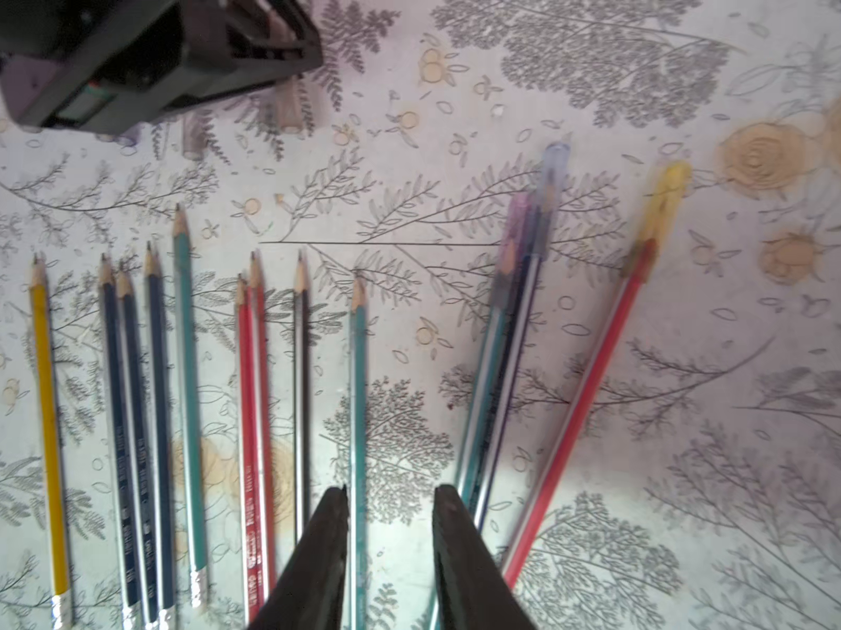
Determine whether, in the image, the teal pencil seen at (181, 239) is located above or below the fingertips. The teal pencil seen at (181, 239) appears above the fingertips in the image.
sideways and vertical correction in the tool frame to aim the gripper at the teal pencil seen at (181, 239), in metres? Shift 0.107m left and 0.037m up.
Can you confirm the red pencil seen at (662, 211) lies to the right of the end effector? yes
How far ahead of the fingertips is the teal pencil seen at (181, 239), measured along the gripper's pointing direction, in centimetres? About 11.4cm.
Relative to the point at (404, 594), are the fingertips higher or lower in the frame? The fingertips are higher in the frame.
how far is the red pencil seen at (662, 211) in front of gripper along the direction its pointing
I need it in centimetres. Approx. 8.6cm.
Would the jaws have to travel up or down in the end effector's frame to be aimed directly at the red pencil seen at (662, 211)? Shift up.
